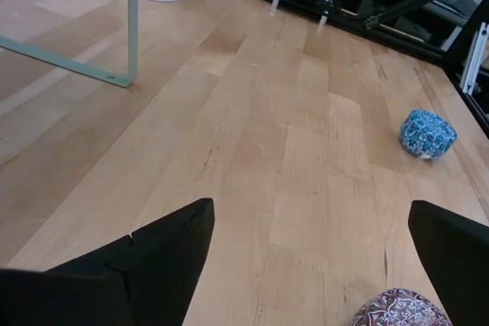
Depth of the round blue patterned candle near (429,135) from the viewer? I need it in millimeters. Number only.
364
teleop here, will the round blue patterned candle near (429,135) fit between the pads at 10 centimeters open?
yes
